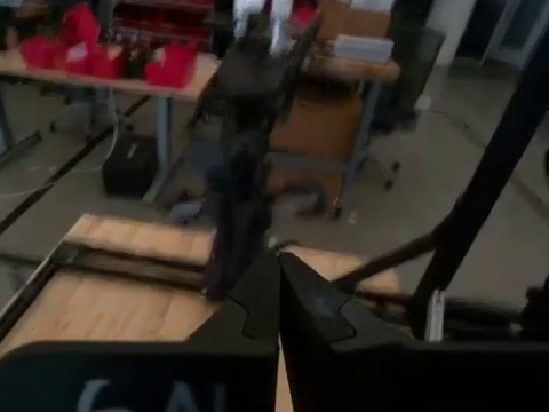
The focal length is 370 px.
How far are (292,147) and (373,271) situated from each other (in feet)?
5.480

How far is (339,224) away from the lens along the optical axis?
249.9 cm

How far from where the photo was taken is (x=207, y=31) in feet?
11.335

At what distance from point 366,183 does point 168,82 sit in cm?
175.4

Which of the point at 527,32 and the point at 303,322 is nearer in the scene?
the point at 303,322

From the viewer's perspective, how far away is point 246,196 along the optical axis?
37.5cm

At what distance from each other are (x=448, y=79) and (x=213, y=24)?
4170 mm

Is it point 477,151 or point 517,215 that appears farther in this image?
point 477,151

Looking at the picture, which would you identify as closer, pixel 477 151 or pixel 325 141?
pixel 325 141

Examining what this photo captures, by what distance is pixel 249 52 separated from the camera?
0.365 m

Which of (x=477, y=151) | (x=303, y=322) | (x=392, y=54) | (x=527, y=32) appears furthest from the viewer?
(x=527, y=32)

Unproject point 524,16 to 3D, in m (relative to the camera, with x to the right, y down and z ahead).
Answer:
(3.423, -2.602, 5.340)

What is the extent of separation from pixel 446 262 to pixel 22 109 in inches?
150.70

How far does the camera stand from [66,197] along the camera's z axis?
2.315m

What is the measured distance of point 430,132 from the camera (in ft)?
13.769

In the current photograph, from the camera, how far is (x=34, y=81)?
12.352 feet

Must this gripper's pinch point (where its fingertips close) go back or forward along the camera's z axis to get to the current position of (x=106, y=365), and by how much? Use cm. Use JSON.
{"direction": "back", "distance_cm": 7.7}

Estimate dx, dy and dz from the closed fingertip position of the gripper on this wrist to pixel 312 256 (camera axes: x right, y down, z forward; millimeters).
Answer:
(86, 100, 768)

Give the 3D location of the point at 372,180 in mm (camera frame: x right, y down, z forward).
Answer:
(786, -207, 3073)

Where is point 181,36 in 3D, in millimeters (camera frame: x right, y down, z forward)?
(-899, -1630, 3499)

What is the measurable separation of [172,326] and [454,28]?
592.6 cm

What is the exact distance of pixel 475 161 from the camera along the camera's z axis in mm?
3670

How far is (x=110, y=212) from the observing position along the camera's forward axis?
2253 millimetres

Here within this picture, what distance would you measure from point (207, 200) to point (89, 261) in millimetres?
487

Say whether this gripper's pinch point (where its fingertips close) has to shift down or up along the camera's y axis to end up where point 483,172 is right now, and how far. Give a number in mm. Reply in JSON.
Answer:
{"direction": "up", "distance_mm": 69}

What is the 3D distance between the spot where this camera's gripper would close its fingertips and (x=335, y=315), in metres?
0.042

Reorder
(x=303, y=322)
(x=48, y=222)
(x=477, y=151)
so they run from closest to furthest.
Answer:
(x=303, y=322) < (x=48, y=222) < (x=477, y=151)
